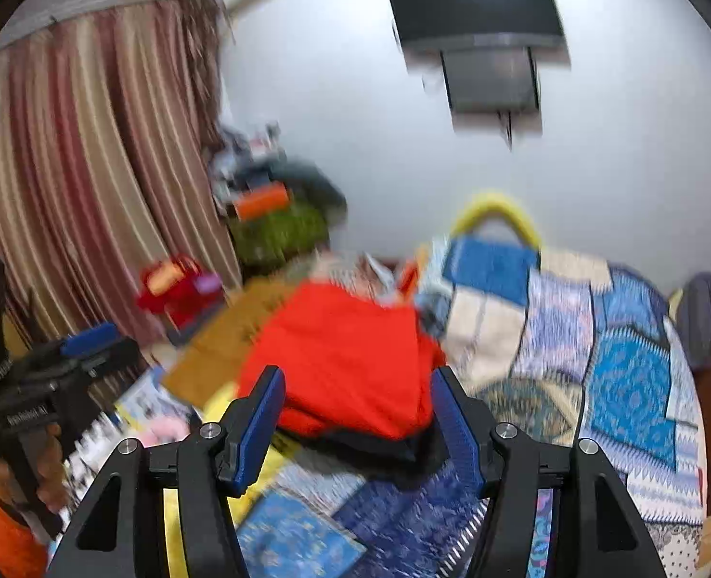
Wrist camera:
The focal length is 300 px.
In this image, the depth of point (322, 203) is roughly 163.4 cm.
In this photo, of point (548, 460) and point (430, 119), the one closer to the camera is point (548, 460).
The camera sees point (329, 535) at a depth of 29.3 cm.
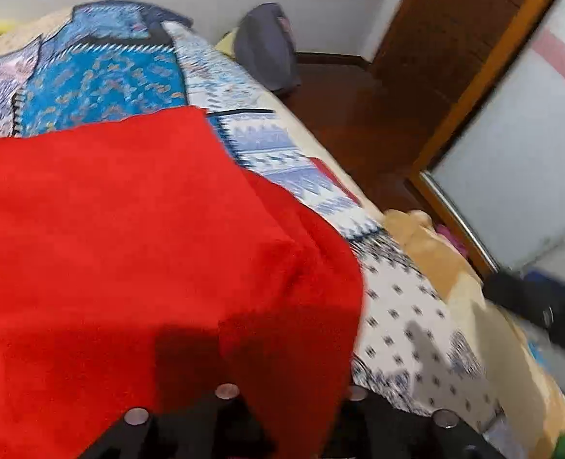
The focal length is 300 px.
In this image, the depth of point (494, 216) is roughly 87.3 cm.
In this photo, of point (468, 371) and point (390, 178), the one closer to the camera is point (468, 371).
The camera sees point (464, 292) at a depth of 24.1 cm.
